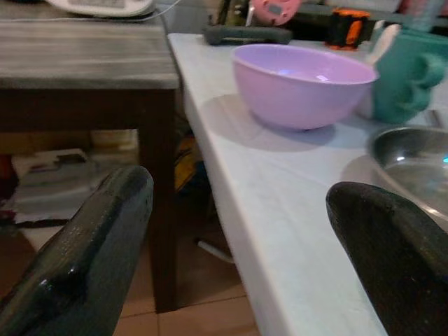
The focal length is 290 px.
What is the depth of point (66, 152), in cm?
87.6
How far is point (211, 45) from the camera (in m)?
0.585
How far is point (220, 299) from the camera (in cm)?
87.9
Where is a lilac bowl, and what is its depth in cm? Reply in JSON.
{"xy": [297, 87], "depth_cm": 23.1}
